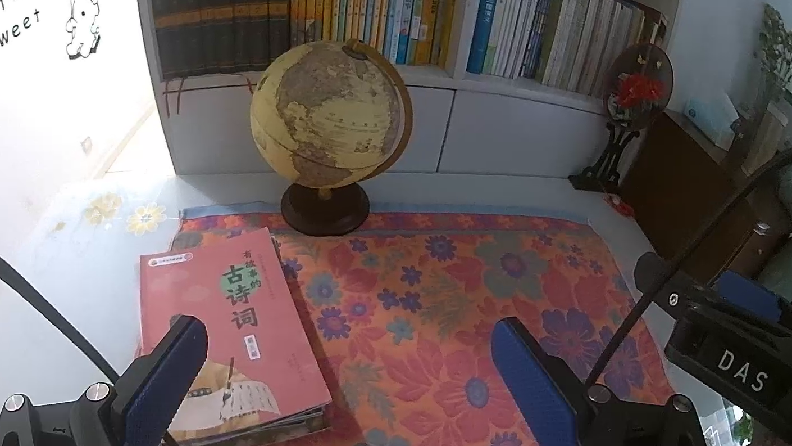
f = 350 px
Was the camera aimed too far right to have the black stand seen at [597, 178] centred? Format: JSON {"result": "no"}
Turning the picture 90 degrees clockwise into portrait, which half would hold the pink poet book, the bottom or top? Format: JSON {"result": "top"}
